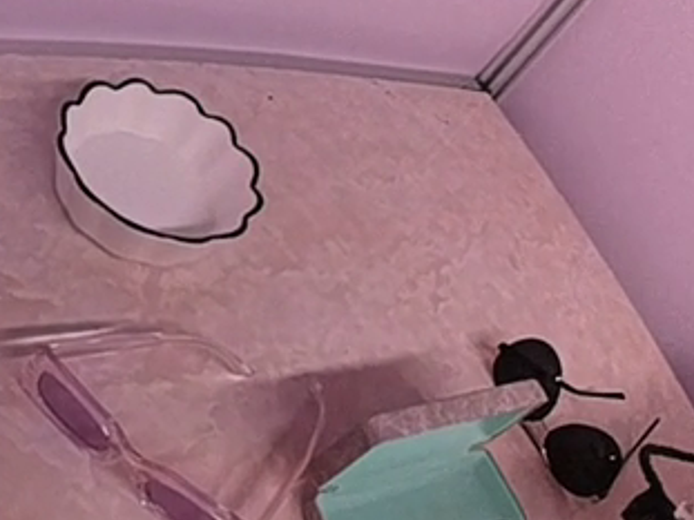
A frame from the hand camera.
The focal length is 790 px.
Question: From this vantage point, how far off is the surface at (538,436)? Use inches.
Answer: 23.8 inches

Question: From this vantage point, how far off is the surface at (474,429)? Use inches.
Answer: 18.3 inches

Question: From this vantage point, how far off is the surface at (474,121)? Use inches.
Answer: 34.6 inches

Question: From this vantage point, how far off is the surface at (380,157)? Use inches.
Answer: 28.3 inches

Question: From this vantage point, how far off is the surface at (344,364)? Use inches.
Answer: 21.0 inches

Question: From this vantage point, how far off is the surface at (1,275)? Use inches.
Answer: 16.5 inches

